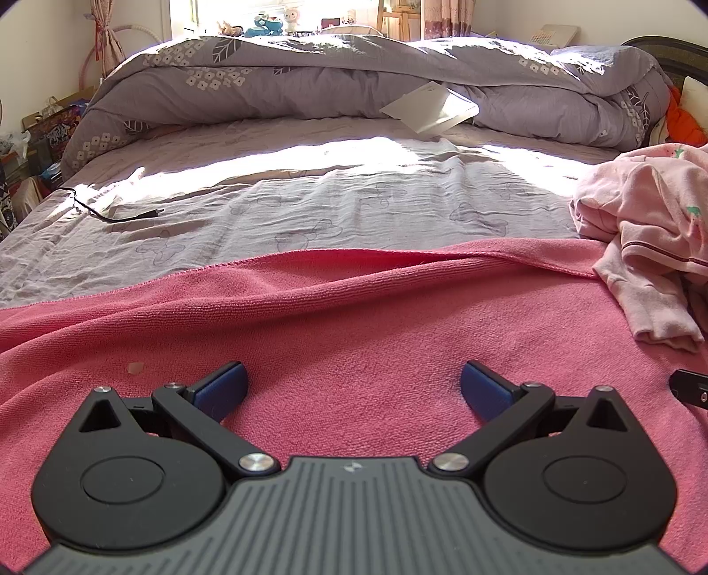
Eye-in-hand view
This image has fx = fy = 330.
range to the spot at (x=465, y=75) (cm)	58.5
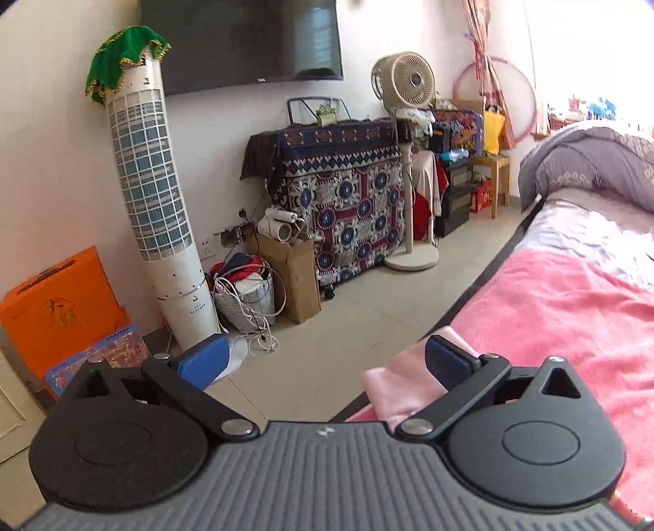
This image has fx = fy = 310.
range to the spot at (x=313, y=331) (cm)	111.1
